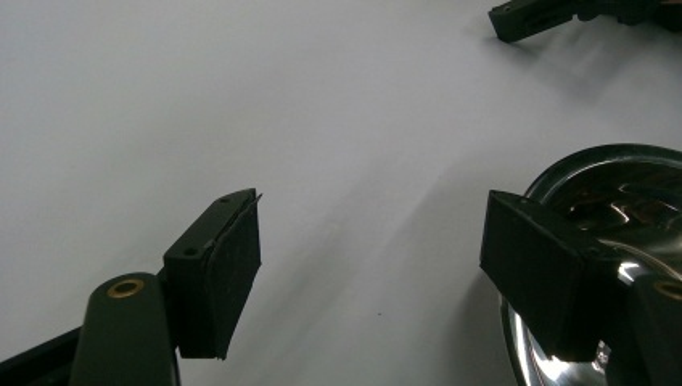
**Does the point at (x=216, y=110) sit beyond the 3.6 in mark from the camera?**
yes

**the camera and the point at (x=669, y=208) more than 2 in apart?**
yes

**Find the distance between the point at (x=176, y=184) and the camera.**
6.2 in

**Find the distance between the point at (x=140, y=187) and the camera.**
6.2 in

**distance camera the point at (x=460, y=211)**
6.6 in

**Where along the depth axis is the point at (x=309, y=185), counting from the camera?**
6.5 in

**is the camera less than 9 in away from the point at (x=81, y=164)**
yes

